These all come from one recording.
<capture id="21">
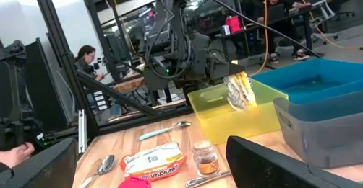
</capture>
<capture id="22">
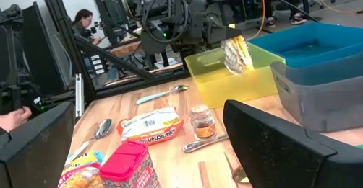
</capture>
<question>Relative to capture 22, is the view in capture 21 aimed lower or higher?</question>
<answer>higher</answer>
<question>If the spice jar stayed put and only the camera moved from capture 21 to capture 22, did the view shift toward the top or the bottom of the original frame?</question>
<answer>the bottom</answer>
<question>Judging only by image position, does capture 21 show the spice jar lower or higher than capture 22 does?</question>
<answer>lower</answer>
